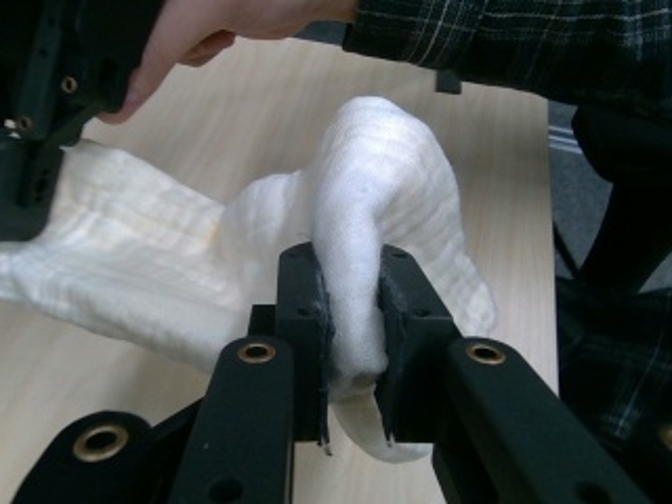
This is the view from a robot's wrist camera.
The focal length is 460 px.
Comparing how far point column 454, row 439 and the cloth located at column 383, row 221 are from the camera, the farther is the cloth located at column 383, row 221.
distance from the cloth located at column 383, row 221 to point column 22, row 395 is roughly 23 cm
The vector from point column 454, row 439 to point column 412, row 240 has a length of 6 cm.
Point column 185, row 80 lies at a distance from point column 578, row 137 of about 33 cm.
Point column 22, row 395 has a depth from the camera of 23 cm.
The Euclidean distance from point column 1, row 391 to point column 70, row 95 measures 18 cm.
